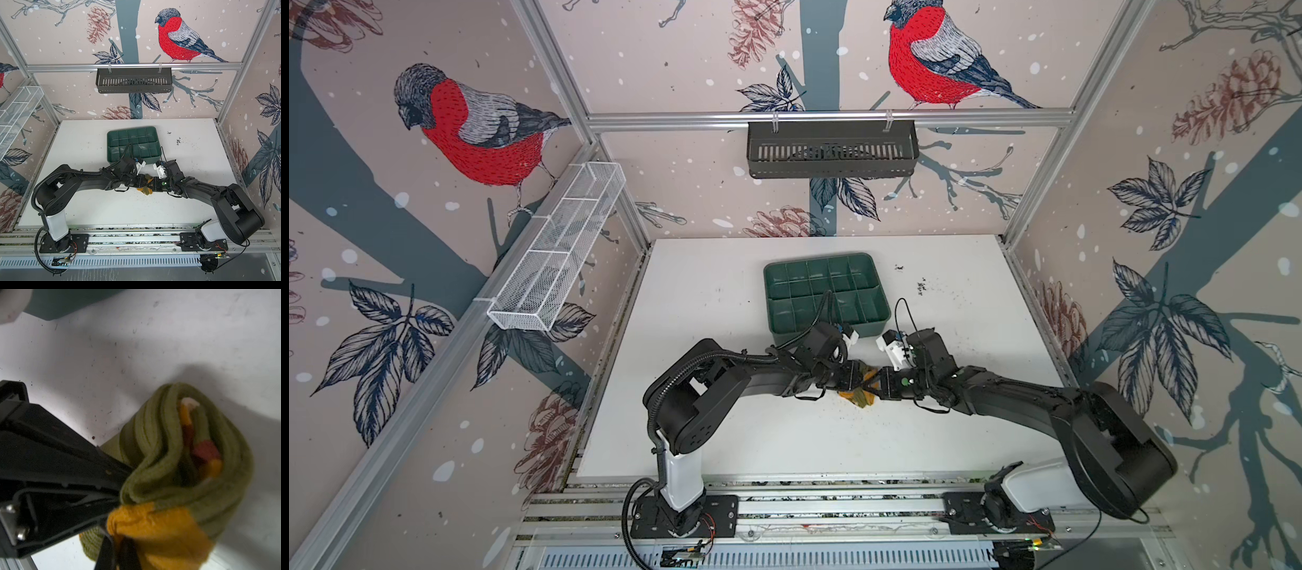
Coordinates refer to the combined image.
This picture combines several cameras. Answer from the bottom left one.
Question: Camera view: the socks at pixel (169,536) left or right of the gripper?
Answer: right

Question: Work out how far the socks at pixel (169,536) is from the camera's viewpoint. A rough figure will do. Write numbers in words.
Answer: three inches

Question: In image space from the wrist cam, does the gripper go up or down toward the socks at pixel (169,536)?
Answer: up

